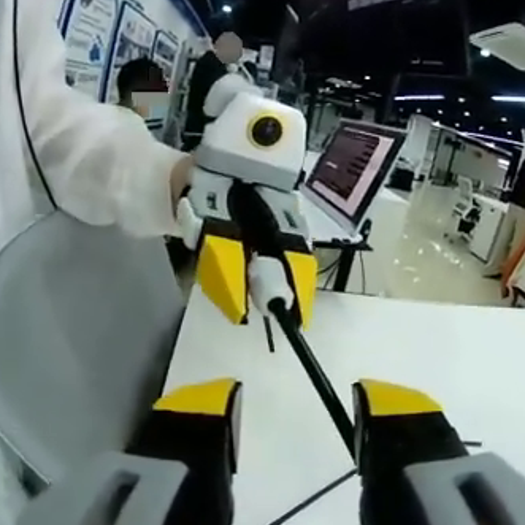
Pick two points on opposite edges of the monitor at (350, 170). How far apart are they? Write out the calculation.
True size ≈ 23.7 cm
Edges: (326, 212), (377, 126)
Size in the image = √((377 − 326)² + (212 − 126)²) = 100 px
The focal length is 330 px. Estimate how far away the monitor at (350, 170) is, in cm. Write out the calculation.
Depth = focal length × true size / size in the image = 330 × 23.7 / 100 = 78.2 cm
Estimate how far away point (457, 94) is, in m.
5.00
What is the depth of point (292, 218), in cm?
23.5
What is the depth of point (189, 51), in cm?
366.4
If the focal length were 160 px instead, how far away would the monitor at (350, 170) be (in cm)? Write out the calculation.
Depth = focal length × true size / size in the image = 160 × 23.7 / 100 = 37.9 cm
